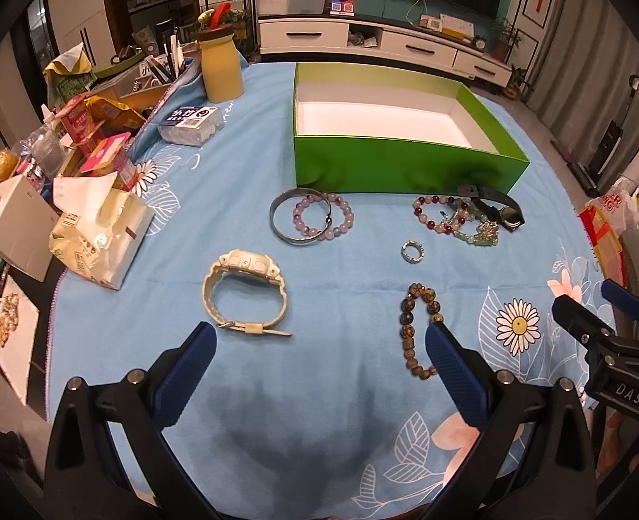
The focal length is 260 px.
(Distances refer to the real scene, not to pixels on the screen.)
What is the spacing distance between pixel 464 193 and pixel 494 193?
0.140 feet

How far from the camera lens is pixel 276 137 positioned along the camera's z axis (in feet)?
0.973

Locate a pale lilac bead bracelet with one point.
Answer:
[348, 220]

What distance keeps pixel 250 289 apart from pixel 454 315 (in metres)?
0.179

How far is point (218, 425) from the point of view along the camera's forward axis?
5.97 inches

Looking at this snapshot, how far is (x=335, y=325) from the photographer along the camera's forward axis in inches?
7.65

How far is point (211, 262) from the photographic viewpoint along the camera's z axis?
21.4cm

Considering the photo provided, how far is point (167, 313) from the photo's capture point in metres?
0.189

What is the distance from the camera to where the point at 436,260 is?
0.737 feet

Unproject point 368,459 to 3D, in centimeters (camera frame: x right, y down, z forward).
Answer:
(3.6, 15.0, 14.4)

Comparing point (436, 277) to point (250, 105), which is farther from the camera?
point (250, 105)

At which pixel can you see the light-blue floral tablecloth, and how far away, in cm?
(246, 162), 27.4 cm

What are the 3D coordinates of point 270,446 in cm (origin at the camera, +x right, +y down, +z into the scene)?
(-3.6, 13.8, 14.8)

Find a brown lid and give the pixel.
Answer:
(216, 34)

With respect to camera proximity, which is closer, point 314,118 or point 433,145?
point 433,145

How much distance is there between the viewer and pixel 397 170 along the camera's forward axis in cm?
22.8

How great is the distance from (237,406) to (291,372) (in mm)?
50

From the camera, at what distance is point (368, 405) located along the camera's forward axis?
0.166 m

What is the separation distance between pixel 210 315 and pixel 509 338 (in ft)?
0.887

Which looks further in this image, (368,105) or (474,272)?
(368,105)
